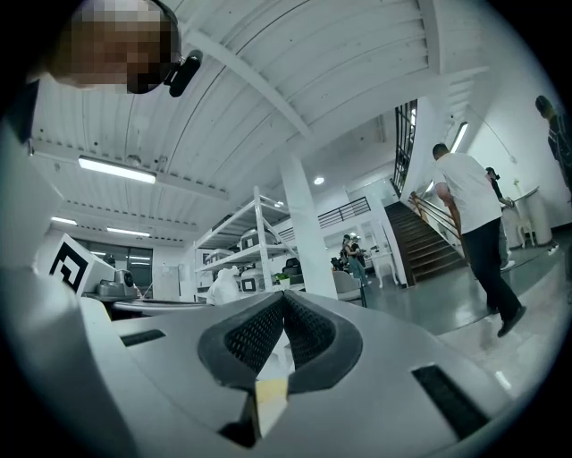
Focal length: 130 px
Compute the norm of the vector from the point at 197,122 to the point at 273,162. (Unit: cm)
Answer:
The distance is about 113.1 centimetres.
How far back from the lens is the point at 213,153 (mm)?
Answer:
I'd estimate 1632 millimetres.
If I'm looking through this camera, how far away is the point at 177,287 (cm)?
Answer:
Roughly 357.4 centimetres.
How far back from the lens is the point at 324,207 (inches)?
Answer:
Looks like 278.2 inches.
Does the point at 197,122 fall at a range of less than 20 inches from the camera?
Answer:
no
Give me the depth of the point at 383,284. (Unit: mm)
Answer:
Roughly 2632 millimetres.
